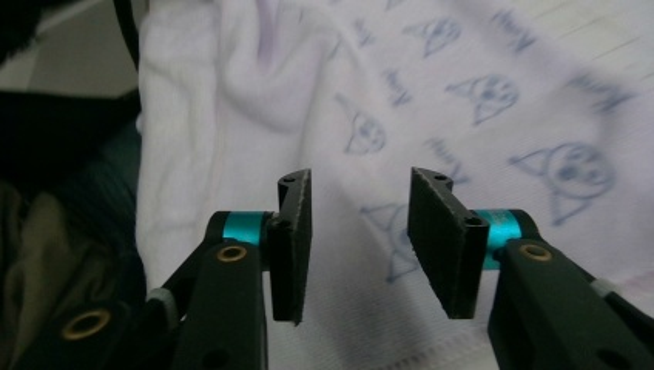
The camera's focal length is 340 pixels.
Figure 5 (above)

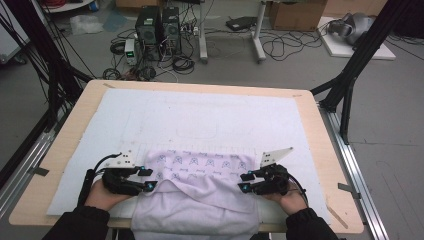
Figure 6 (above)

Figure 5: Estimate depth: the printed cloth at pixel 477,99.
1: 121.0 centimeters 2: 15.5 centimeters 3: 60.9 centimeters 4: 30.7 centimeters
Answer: 2: 15.5 centimeters
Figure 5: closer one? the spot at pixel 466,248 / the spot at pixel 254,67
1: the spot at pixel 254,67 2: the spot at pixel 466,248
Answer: 2: the spot at pixel 466,248
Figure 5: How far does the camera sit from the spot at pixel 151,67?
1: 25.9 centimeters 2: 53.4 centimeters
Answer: 1: 25.9 centimeters
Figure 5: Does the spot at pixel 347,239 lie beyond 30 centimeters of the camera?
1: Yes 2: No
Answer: 2: No
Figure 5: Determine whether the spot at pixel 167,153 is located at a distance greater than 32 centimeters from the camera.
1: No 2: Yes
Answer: 1: No
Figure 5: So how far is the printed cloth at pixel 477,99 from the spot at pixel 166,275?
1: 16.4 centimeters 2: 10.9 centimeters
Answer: 1: 16.4 centimeters
